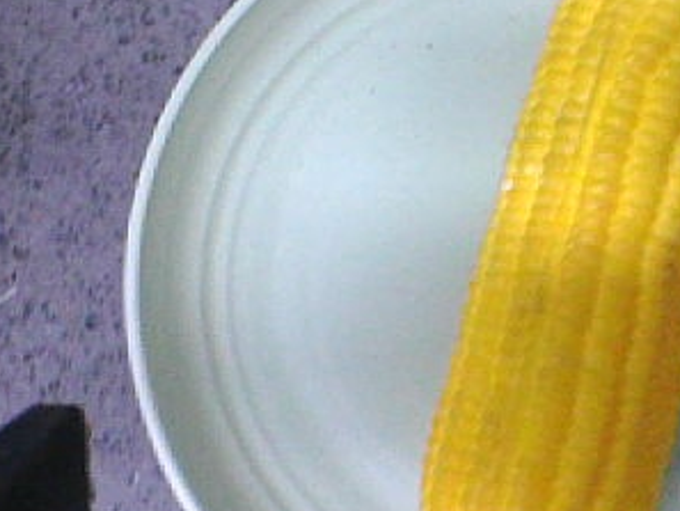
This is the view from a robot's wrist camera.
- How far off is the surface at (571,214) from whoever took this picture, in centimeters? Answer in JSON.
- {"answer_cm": 23.2}
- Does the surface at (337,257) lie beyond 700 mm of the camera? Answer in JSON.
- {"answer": false}
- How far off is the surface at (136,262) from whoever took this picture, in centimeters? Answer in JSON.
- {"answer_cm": 26.0}
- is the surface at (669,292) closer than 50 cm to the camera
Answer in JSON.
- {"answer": true}
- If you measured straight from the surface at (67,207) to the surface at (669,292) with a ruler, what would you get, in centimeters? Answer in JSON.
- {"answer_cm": 15.1}
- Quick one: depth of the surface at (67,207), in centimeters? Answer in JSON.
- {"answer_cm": 29.1}
